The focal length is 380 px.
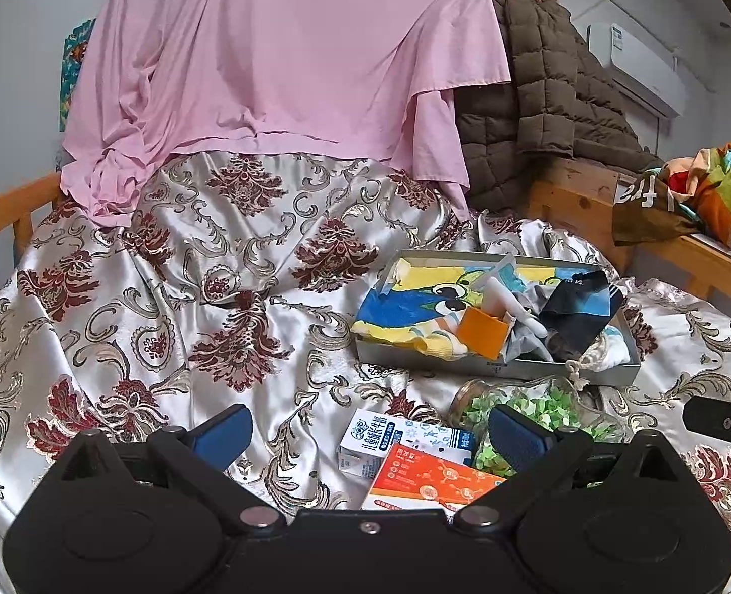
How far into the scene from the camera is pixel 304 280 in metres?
0.603

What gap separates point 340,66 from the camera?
95.7 centimetres

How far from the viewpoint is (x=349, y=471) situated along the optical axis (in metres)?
0.295

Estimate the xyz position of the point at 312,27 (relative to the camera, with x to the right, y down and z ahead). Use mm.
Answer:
(-155, -787, 886)

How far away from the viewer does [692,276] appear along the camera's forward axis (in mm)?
454

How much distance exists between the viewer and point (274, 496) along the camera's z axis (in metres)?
0.243

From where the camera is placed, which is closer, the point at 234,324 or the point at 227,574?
the point at 227,574

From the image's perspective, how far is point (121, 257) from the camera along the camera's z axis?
0.459 metres

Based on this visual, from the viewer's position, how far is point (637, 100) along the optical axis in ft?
4.509

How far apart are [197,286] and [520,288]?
0.446 meters

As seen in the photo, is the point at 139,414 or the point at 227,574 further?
the point at 139,414

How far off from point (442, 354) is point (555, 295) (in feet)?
0.516

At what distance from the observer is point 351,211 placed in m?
0.692

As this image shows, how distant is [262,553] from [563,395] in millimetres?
350

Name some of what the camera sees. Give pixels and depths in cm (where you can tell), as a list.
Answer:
- orange cup (482,330): 38.4 cm
- pink sheet (276,72): 89.2 cm
- milk carton (387,436)
- blue-and-yellow cartoon cloth (407,308): 54.3 cm
- shallow grey box (497,367): 39.6 cm
- dark sock (575,303): 37.7 cm

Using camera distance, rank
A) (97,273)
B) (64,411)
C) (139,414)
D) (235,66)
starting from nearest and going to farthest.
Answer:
(64,411) < (139,414) < (97,273) < (235,66)

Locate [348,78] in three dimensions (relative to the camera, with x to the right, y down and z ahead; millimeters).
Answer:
(-51, -648, 980)

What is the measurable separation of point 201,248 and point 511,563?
0.569m
